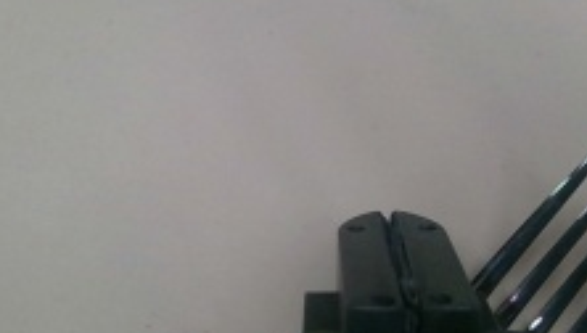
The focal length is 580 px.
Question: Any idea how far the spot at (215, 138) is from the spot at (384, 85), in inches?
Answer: Close to 1.6 inches.

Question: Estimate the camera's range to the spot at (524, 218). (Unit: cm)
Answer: The camera is 11.8 centimetres from the spot at (524, 218).

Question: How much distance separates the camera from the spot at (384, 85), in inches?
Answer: 5.2 inches.

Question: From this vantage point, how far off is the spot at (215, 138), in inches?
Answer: It's about 5.3 inches away.

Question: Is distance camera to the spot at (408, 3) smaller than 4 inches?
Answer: no

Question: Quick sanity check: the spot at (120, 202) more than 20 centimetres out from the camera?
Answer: no

